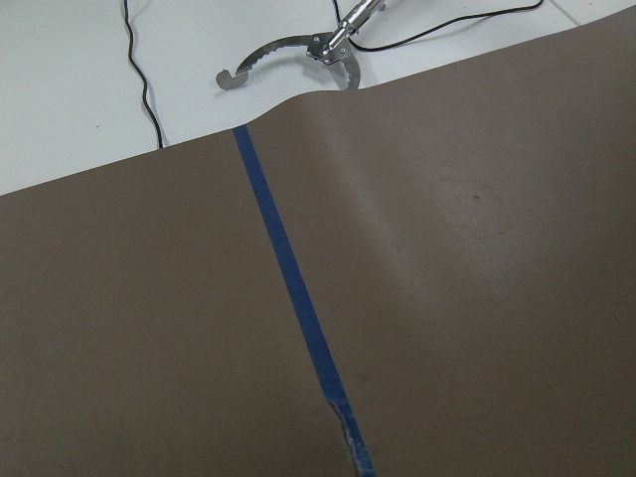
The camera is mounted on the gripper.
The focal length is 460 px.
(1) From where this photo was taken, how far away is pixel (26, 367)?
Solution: About 24.4cm.
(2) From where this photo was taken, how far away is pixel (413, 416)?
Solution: About 21.8cm.
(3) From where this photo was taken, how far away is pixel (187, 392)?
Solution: About 23.2cm.
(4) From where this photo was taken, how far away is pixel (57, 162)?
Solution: About 46.5cm.
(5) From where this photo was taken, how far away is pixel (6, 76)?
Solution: About 54.3cm.
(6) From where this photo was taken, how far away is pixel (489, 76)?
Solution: About 33.6cm.
